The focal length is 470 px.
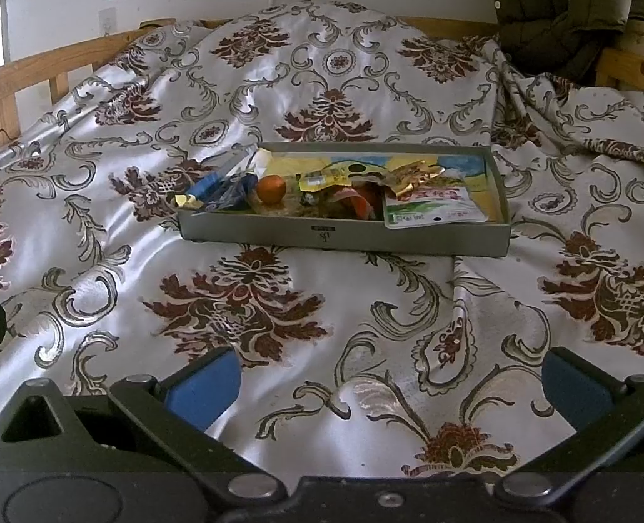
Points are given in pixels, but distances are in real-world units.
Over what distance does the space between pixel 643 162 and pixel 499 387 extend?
1.255 ft

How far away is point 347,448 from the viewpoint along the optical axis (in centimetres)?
27.5

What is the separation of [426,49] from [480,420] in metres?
0.825

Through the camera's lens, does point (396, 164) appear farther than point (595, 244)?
Yes

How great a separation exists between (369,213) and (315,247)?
6.8 centimetres

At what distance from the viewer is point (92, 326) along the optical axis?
1.127 ft

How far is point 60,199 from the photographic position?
0.491 m

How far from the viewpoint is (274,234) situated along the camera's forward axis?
487mm

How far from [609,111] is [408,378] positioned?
583 millimetres

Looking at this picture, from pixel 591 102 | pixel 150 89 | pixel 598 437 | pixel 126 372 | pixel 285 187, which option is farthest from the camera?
pixel 150 89

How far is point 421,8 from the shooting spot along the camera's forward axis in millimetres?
1217

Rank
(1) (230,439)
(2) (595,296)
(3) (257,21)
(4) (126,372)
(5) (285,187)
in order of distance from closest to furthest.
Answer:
(1) (230,439)
(4) (126,372)
(2) (595,296)
(5) (285,187)
(3) (257,21)

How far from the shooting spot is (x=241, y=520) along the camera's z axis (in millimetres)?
52

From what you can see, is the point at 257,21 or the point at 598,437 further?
the point at 257,21

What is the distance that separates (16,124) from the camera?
701 millimetres

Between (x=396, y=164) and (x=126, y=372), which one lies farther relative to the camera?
(x=396, y=164)

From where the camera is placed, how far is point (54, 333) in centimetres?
31.8

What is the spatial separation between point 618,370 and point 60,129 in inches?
31.32

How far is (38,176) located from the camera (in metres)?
0.493

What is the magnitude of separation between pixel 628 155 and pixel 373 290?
37.9 centimetres

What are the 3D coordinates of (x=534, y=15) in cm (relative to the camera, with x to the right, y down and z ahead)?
(46.3, -55.6, 86.4)

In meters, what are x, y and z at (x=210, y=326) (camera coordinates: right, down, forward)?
(-0.093, 0.053, 0.376)

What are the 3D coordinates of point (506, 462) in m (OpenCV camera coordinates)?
(0.102, 0.118, 0.236)
